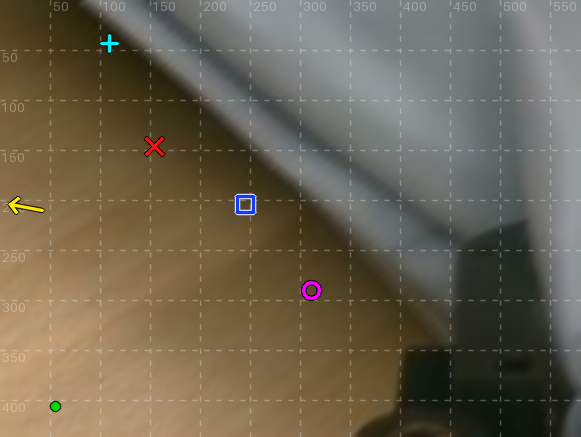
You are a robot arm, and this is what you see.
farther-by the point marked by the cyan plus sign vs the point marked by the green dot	29 millimetres
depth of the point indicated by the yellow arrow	140 millimetres
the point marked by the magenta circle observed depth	141 millimetres
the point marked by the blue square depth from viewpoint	147 millimetres
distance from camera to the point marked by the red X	149 millimetres
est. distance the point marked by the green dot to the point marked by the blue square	41 millimetres
